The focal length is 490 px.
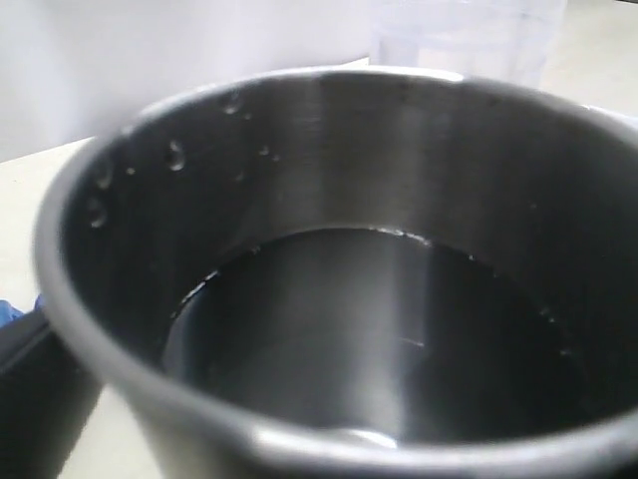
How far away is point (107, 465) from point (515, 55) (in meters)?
0.219

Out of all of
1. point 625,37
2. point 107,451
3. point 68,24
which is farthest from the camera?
point 625,37

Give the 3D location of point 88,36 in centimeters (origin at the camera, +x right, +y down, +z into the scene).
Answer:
(-17.8, -14.1, 38.6)

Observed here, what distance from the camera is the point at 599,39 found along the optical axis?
64.4 centimetres

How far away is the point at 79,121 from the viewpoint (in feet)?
1.331

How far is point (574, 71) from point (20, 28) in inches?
20.74

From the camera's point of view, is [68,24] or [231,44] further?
[231,44]

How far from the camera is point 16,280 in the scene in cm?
26.4

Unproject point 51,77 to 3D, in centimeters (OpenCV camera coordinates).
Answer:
(-20.3, -10.7, 37.9)

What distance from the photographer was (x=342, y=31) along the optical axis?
577 mm

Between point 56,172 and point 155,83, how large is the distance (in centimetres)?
12.3

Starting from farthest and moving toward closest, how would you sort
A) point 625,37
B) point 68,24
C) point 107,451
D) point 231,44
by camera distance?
point 625,37 > point 231,44 > point 68,24 > point 107,451

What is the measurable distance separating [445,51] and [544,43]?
0.140 feet

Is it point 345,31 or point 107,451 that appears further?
point 345,31

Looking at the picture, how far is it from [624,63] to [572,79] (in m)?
0.096

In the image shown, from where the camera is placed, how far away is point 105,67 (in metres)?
0.404

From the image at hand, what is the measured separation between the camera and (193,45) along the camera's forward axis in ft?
1.479

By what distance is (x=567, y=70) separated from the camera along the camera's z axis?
0.543m

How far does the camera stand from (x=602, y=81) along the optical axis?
1.684ft

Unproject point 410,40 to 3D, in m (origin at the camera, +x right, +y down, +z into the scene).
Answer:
(0.037, -0.070, 0.197)

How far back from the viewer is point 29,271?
0.270 meters

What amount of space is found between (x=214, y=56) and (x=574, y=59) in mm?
412
